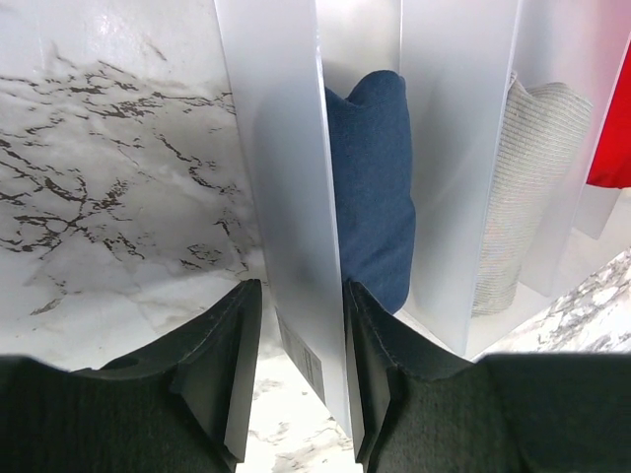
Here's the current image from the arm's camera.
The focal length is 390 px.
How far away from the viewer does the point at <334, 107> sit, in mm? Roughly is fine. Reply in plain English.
The distance between the lens and the point at <334, 107> is 119 mm.

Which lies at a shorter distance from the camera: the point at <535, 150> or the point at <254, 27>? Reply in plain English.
Of the point at <535, 150> and the point at <254, 27>, the one in front from the camera's view is the point at <254, 27>.

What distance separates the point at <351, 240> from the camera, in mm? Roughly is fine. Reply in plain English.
Along the camera's viewing axis, the point at <351, 240> is 139 mm out.

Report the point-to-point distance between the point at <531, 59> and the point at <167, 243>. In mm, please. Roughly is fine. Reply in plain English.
Measured point to point, the point at <531, 59> and the point at <167, 243> are 189 mm apart.

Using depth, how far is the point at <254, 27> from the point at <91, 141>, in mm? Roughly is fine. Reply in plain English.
The estimated distance from the point at <91, 141> to the point at <254, 27> is 59 mm.

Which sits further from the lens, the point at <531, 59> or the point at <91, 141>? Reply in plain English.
Of the point at <91, 141> and the point at <531, 59>, the more distant from the viewpoint is the point at <531, 59>.

